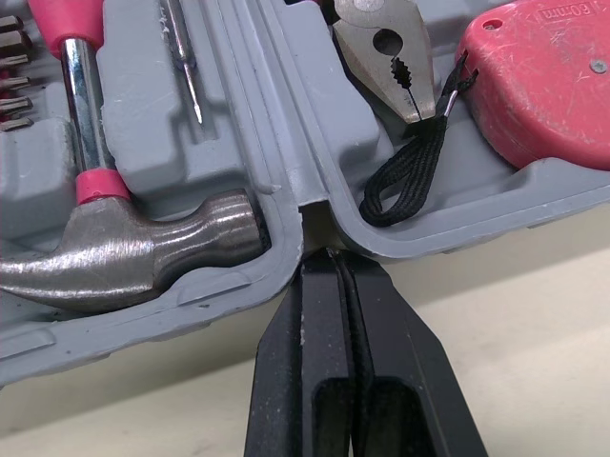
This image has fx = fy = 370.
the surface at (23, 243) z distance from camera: 3.9 inches.
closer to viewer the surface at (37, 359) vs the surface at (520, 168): The surface at (37, 359).
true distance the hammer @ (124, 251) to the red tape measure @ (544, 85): 4.6 inches.
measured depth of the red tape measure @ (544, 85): 3.9 inches.
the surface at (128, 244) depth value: 3.5 inches.
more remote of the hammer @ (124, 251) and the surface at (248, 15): The surface at (248, 15).
